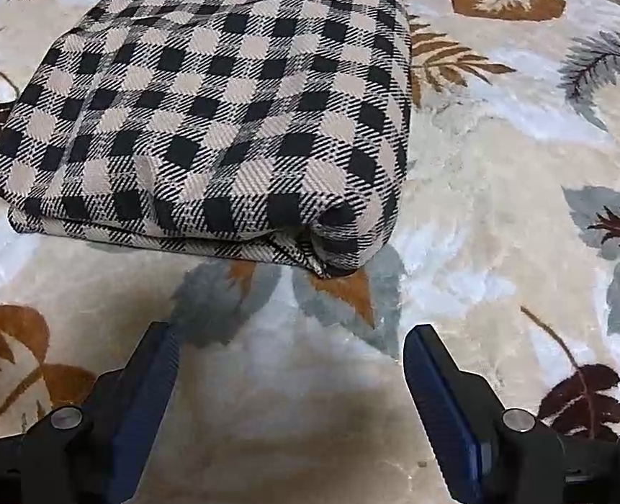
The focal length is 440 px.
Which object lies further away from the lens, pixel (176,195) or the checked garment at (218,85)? The checked garment at (218,85), it's more distant.
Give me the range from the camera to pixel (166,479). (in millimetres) Roughly 152 mm from the viewpoint.
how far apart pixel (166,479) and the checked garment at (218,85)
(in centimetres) They're about 17.1 cm apart.
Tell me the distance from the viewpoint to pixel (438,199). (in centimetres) Depth: 22.2 cm.
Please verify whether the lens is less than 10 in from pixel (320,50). Yes
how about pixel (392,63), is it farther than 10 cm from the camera Yes
